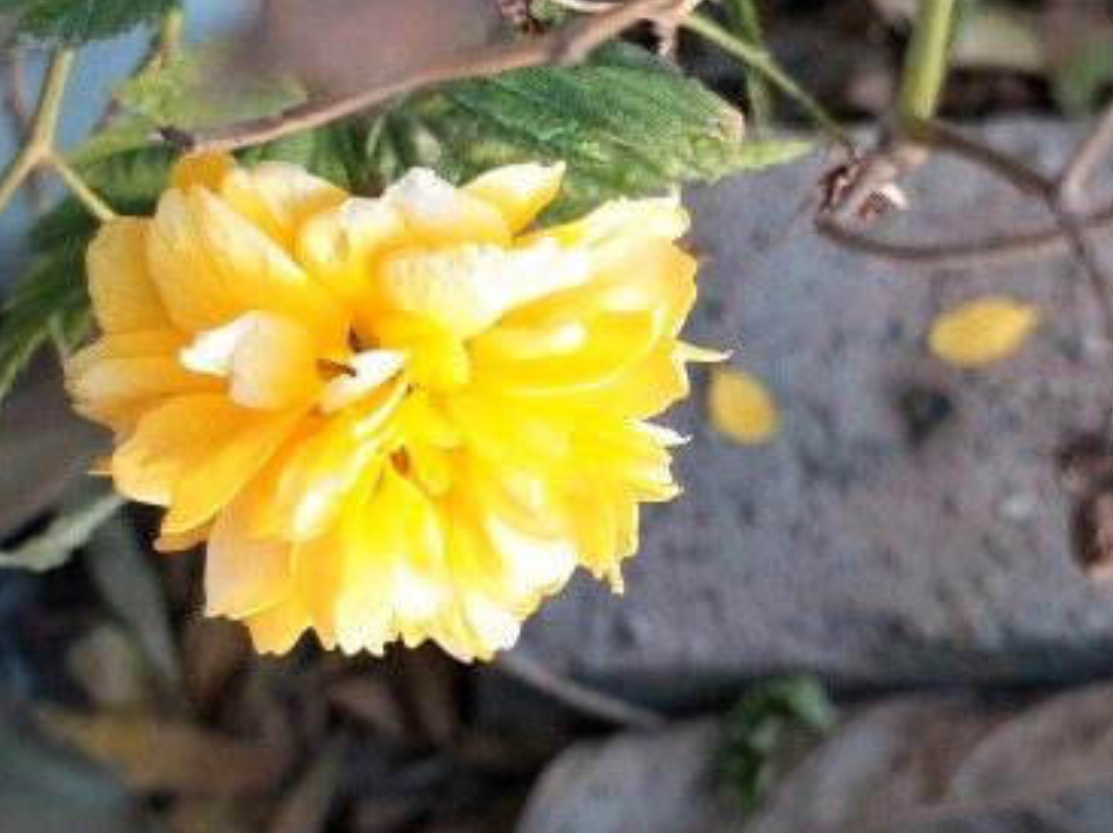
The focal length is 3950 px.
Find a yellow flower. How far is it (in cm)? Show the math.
Position in the image: (387, 390)
Edge pixels: (71, 369), (667, 405)
Size in the image = √((667 - 71)² + (405 - 369)²) = 597 px
Actual size ≈ 4.6 cm
Depth = focal length × actual size / size in the image = 3950 × 4.6 / 597 = 30.4 cm
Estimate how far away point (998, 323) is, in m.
0.526
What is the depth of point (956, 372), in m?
0.529
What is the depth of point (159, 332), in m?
0.314
